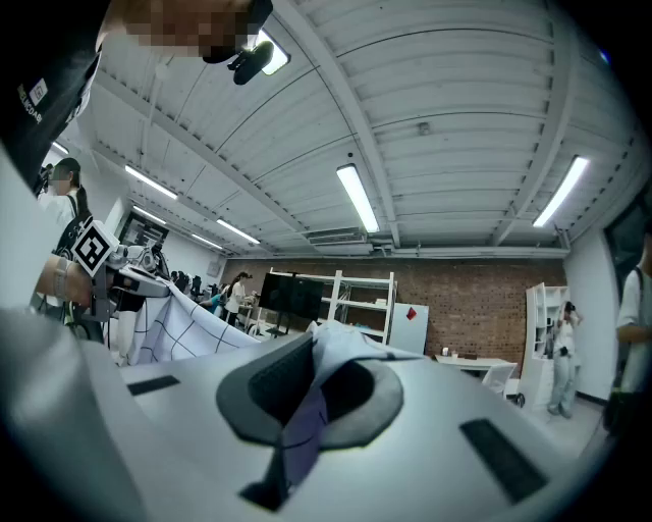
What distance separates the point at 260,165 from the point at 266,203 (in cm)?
72.1

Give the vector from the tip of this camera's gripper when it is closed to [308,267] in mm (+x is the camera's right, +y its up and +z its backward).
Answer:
(-248, -161, -4015)

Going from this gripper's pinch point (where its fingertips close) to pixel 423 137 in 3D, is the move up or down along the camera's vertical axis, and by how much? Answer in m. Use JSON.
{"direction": "up", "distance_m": 1.234}

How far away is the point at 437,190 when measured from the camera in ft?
5.207

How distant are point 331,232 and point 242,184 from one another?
6.016ft

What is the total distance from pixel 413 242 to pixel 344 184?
2.266 m

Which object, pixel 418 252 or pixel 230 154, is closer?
pixel 230 154

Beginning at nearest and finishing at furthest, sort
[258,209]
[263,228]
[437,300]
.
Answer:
1. [437,300]
2. [258,209]
3. [263,228]

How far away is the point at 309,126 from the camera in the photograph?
1270 mm

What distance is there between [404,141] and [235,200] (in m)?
2.960

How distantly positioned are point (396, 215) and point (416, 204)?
0.390 meters

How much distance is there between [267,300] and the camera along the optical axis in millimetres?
3076

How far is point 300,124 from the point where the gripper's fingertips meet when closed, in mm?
1839

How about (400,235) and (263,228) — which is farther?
(263,228)

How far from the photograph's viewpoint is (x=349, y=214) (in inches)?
102.30

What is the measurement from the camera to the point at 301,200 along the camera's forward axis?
2.495 metres

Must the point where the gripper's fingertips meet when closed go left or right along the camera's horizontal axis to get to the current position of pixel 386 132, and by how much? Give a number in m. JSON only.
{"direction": "right", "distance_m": 0.671}

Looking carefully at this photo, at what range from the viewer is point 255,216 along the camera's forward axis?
327.0 centimetres

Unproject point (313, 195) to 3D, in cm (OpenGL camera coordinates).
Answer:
(-6.8, 101.7, -230.7)

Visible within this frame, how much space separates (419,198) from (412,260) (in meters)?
1.386

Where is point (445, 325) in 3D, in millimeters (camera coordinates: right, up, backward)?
(2224, -1147, -2083)

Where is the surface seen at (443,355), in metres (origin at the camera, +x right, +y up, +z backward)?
(2.101, -1.593, -1.877)

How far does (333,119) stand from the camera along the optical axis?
3.786 ft

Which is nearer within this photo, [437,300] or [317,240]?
[437,300]

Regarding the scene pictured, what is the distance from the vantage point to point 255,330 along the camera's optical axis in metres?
3.590

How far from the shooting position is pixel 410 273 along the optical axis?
2.733 metres

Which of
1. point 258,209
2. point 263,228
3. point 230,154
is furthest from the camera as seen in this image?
point 263,228
